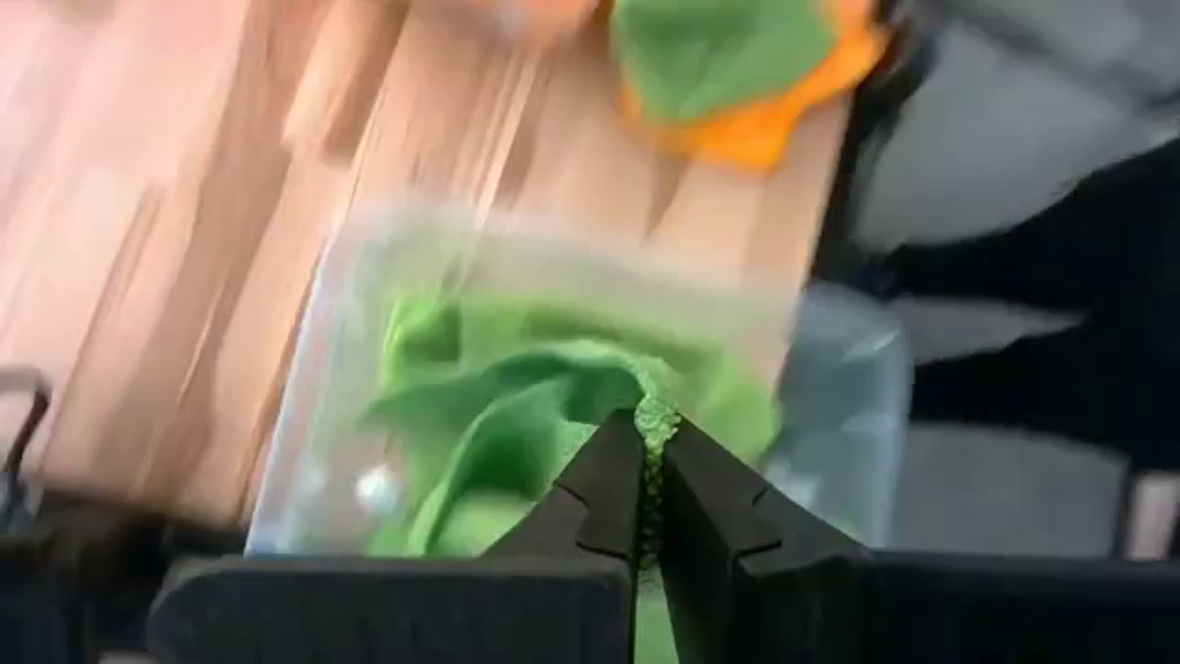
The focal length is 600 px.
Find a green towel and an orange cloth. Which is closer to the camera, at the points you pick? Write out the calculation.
Green towel: pixel (710, 54), depth ~ 37.0 cm
Orange cloth: pixel (740, 137), depth ~ 41.8 cm
Comparison: 37.0 < 41.8
Answer: green towel
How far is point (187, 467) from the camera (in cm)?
33.9
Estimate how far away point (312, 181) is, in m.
0.361
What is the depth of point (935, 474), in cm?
133.5
